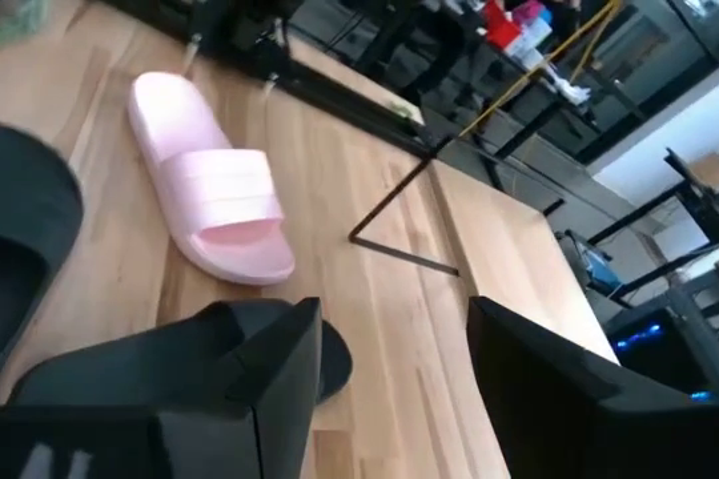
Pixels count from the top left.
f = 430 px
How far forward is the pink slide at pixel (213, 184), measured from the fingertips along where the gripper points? 10.7 in
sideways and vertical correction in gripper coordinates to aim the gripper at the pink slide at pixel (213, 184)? 5.5 in to the left, then 1.2 in down
